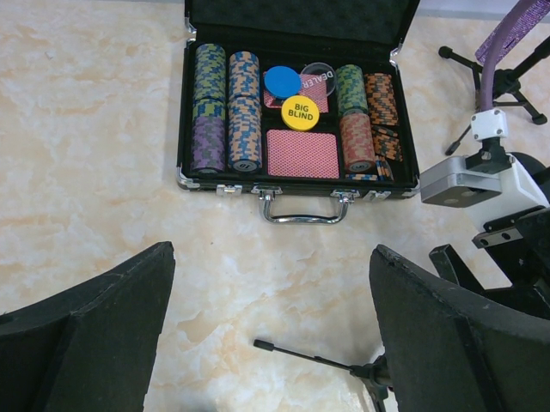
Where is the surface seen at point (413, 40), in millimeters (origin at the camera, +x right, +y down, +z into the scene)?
(227, -271, 609)

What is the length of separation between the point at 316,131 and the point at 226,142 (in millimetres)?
125

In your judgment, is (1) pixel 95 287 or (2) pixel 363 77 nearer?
(1) pixel 95 287

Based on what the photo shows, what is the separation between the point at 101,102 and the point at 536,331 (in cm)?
50.2

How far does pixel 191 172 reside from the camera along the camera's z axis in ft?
1.354

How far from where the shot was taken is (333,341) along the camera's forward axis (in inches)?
16.33

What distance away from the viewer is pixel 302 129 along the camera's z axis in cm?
47.9

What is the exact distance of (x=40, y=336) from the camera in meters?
0.065

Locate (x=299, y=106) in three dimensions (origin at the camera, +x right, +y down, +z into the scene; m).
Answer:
(0.032, -0.131, 0.486)

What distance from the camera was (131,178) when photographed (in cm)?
43.6

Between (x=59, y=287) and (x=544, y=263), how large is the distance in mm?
427

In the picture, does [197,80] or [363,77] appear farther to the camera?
[363,77]

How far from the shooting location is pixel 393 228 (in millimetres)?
479

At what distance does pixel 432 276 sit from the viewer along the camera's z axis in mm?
107

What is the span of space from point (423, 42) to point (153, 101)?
445 mm

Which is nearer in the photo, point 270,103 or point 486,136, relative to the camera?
point 486,136

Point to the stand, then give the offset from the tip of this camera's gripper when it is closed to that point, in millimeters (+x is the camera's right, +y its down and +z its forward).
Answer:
[310, 356], offset (40, 140, 244)

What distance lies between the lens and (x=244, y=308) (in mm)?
409
